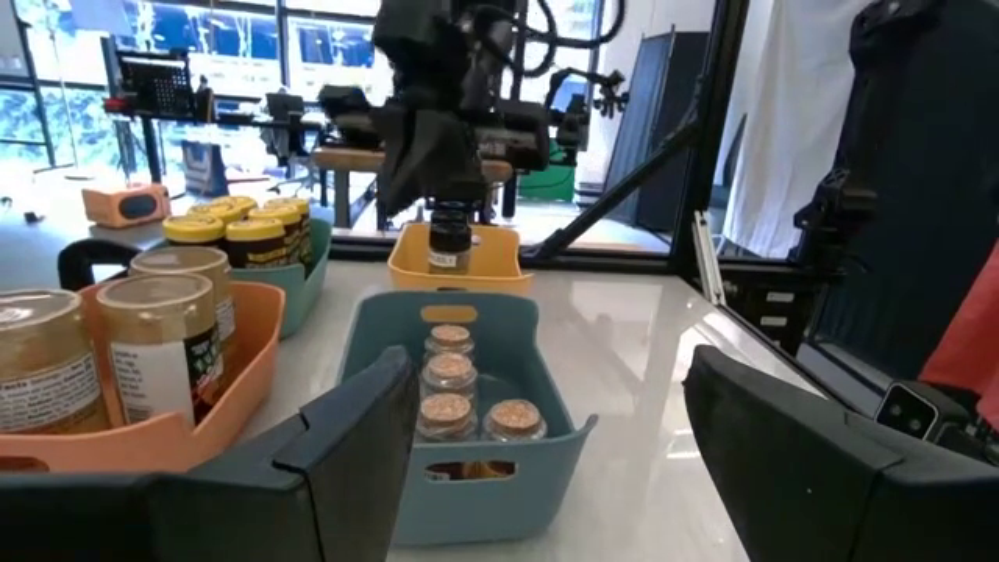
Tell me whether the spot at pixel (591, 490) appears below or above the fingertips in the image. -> below
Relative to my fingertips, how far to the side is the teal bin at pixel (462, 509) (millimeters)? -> left 33 millimeters
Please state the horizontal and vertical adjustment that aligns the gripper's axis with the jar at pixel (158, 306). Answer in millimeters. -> left 206 millimeters; down 52 millimeters
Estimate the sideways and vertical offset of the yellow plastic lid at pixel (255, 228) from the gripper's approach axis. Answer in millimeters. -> left 238 millimeters; down 52 millimeters
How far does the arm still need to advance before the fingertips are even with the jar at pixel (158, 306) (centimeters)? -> 16.5 centimeters
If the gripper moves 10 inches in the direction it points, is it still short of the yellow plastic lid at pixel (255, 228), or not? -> yes
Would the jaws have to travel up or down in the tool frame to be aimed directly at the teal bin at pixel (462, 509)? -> down
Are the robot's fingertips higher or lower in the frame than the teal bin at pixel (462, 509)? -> higher
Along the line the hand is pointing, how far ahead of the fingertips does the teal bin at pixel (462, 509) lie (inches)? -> 4.6 inches
